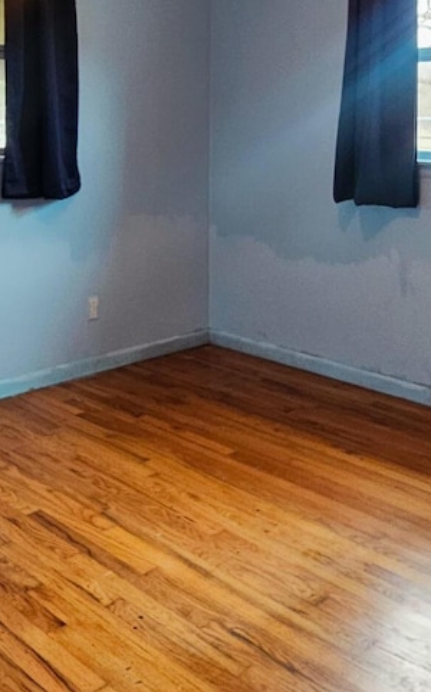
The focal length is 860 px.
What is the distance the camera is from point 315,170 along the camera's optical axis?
4.73 meters

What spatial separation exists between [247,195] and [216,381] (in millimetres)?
1134

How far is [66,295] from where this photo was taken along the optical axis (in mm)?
4630

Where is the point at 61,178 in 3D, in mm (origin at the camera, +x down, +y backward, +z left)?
(-795, -4339, 750)

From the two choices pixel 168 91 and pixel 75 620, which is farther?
pixel 168 91

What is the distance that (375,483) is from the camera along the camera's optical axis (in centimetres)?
342

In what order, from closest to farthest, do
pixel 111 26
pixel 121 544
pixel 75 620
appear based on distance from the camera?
pixel 75 620 → pixel 121 544 → pixel 111 26

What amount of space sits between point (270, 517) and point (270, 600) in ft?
1.91

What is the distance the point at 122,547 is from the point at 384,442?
149 cm

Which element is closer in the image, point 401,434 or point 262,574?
point 262,574

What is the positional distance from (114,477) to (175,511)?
1.35 ft

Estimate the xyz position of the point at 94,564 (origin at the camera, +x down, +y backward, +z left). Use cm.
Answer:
(71, -273, 40)

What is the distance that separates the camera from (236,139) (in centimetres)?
514

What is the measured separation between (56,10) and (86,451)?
2087 mm

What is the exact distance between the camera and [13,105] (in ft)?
13.7

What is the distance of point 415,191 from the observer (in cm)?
421

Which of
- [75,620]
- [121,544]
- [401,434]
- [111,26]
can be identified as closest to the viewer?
[75,620]

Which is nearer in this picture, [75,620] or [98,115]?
[75,620]

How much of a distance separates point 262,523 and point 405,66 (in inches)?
91.0

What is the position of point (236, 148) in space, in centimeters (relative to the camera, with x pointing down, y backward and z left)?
(-111, -515, -12)

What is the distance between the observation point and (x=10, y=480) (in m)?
3.40

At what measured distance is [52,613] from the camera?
96.4 inches

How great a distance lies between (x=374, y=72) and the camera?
14.1 feet
